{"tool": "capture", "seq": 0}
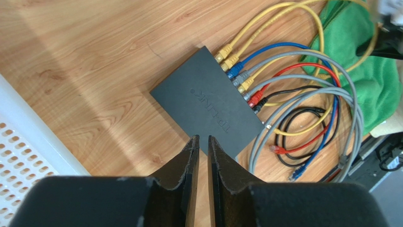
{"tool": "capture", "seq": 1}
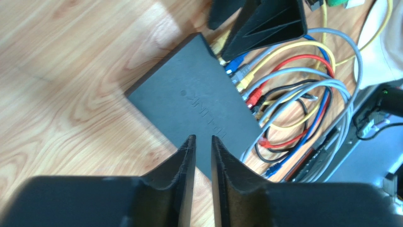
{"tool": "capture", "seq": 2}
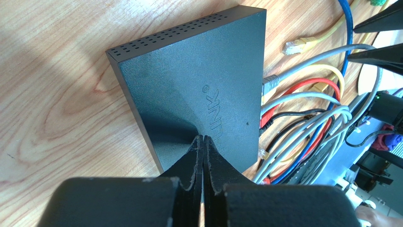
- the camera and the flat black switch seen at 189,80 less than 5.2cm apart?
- No
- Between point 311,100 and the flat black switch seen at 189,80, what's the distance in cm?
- Roughly 24.3cm
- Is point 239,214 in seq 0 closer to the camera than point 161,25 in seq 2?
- Yes
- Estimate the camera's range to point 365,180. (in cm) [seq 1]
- Roughly 68.5cm
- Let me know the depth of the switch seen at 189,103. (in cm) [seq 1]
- Roughly 22.6cm
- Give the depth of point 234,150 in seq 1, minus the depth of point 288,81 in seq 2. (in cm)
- 3.7cm
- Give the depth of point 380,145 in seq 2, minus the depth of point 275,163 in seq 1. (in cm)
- 48.6cm
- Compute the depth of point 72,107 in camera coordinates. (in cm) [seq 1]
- Roughly 19.7cm
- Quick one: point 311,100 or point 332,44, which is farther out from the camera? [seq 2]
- Point 311,100
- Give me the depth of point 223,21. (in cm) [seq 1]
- Roughly 21.9cm
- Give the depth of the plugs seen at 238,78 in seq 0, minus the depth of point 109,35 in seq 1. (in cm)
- 12.1cm
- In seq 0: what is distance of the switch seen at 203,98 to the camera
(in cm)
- Roughly 29.5cm
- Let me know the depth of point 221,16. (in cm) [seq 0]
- Roughly 30.4cm
